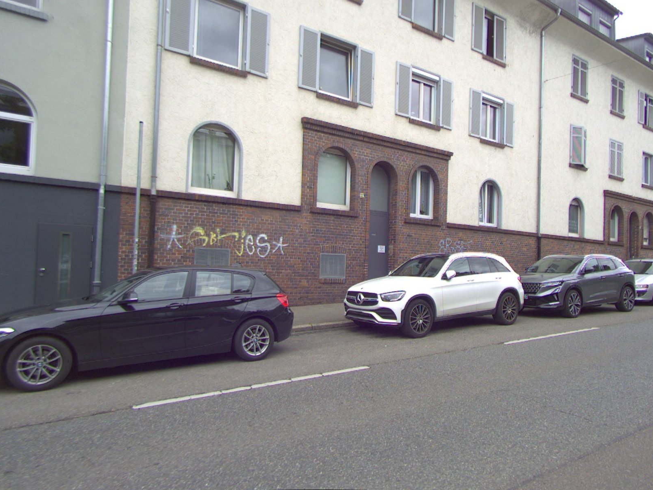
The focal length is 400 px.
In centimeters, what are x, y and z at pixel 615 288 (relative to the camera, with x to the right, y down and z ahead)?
(827, 120, 1161)

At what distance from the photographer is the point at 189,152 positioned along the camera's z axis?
10.0 metres

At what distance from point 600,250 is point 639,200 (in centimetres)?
490

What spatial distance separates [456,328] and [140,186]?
7.51 metres

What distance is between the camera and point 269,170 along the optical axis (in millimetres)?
10803

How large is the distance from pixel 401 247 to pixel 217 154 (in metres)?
6.37

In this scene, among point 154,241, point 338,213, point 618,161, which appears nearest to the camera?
point 154,241

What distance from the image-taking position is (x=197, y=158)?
1028 centimetres

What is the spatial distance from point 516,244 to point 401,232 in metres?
6.10

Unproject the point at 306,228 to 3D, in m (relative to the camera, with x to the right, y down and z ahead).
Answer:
(-0.56, -0.44, 11.29)

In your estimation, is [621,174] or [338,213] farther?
[621,174]

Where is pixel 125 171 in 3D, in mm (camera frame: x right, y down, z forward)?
(-4490, -1579, 8953)

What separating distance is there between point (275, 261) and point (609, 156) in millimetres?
19021

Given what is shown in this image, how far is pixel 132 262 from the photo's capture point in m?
8.71

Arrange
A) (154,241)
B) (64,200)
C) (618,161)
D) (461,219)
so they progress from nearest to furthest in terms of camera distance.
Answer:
1. (64,200)
2. (154,241)
3. (461,219)
4. (618,161)

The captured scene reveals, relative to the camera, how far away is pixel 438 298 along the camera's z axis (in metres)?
8.16

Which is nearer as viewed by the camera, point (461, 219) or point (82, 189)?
point (82, 189)

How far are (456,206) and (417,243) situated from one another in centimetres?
231

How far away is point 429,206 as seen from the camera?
1410cm

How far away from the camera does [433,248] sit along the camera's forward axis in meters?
13.9

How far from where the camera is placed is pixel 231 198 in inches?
400

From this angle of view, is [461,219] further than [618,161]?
No

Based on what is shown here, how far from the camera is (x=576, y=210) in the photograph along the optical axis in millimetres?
19120
